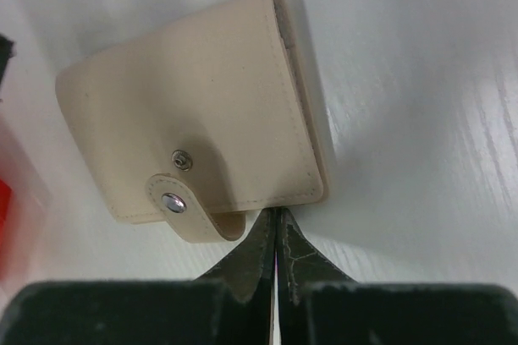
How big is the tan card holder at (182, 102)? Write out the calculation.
Real size ≈ 8.2 cm
Edge pixels: (161, 29), (243, 228)
Apparent size = √((243 - 161)² + (228 - 29)²) = 215 px
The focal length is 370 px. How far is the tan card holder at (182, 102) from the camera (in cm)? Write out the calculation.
Depth = focal length × real size / apparent size = 370 × 8.2 / 215 = 14.1 cm
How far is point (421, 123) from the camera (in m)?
0.121
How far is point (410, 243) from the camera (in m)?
0.135
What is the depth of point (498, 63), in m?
0.107
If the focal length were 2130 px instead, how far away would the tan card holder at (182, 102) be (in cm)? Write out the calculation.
Depth = focal length × real size / apparent size = 2130 × 8.2 / 215 = 81.2 cm
